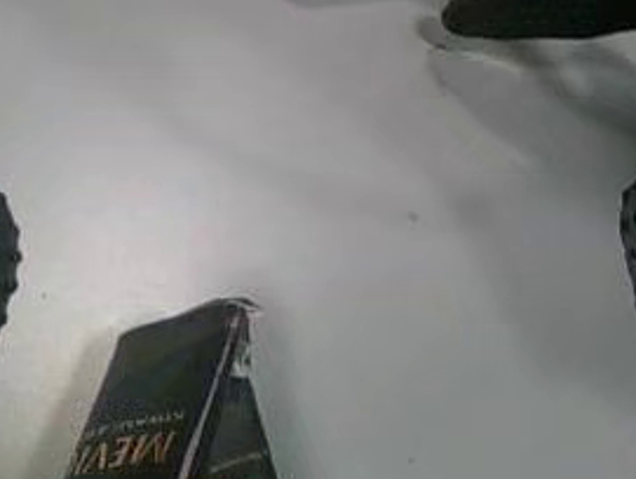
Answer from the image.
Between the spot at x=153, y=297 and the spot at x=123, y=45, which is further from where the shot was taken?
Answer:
Comparing the spot at x=123, y=45 with the spot at x=153, y=297, the object at greater depth is the spot at x=123, y=45.
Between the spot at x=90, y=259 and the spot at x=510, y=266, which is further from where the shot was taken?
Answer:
Comparing the spot at x=510, y=266 with the spot at x=90, y=259, the object at greater depth is the spot at x=510, y=266.
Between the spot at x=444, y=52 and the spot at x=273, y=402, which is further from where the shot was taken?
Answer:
Comparing the spot at x=273, y=402 with the spot at x=444, y=52, the object at greater depth is the spot at x=444, y=52.
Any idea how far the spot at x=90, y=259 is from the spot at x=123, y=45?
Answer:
The distance of the spot at x=90, y=259 from the spot at x=123, y=45 is about 6.5cm.
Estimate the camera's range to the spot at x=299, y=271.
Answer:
Relative to the camera, the spot at x=299, y=271 sits at a depth of 20.3cm.
